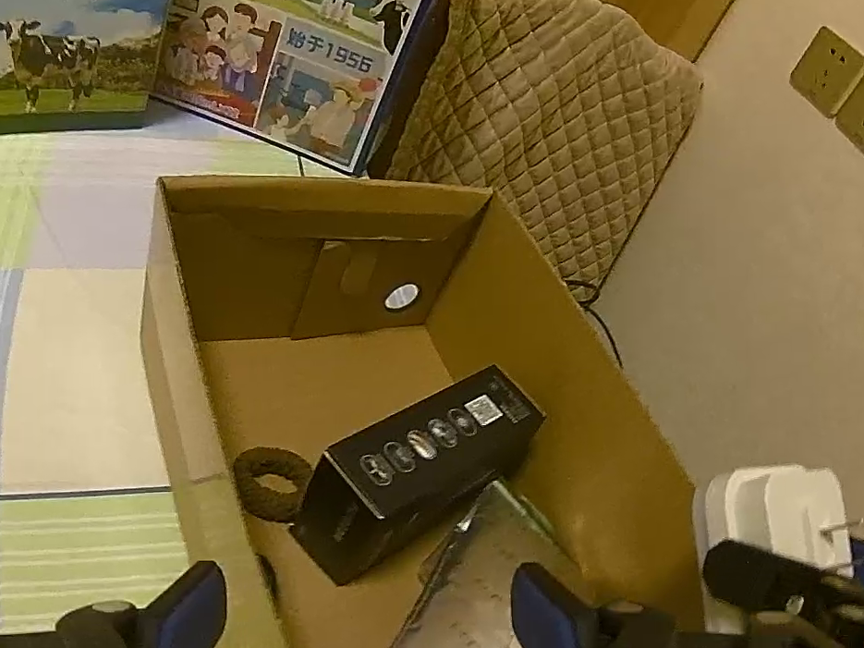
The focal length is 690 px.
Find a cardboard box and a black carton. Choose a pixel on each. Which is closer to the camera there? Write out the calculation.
Cardboard box: at (7, 3), depth ≈ 39.5 cm
Black carton: at (392, 478), depth ≈ 32.2 cm
Comparison: 32.2 < 39.5
Closer: black carton
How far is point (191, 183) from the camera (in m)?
0.33
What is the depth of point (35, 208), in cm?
45.4
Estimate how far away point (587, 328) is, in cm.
36.4
